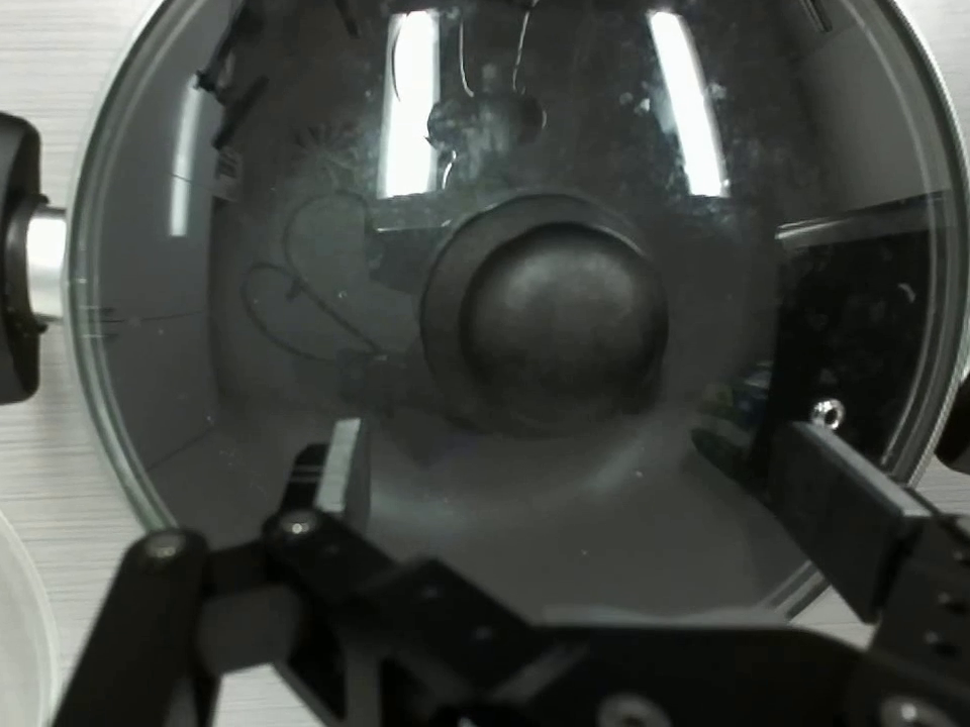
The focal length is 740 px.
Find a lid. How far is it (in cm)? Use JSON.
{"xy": [529, 294], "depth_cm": 17.0}
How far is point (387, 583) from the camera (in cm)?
9.5
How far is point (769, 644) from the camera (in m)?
0.094
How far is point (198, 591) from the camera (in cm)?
10.0
